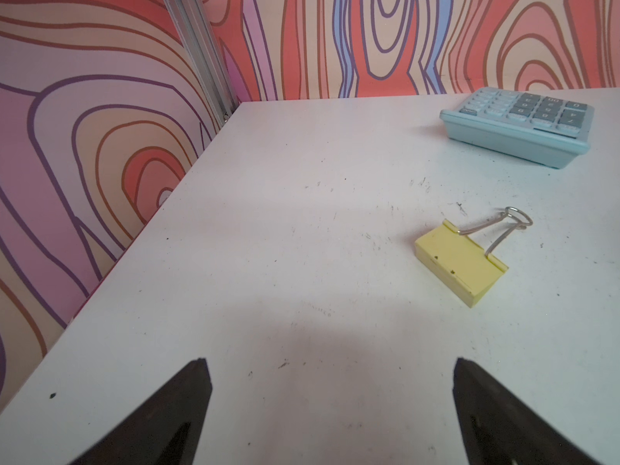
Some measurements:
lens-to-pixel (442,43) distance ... 33.5 cm
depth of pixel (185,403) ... 8.6 cm
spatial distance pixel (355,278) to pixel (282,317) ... 6.1 cm
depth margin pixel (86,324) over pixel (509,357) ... 7.2 cm
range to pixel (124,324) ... 21.4 cm
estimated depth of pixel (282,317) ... 19.2 cm
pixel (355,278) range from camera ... 20.0 cm
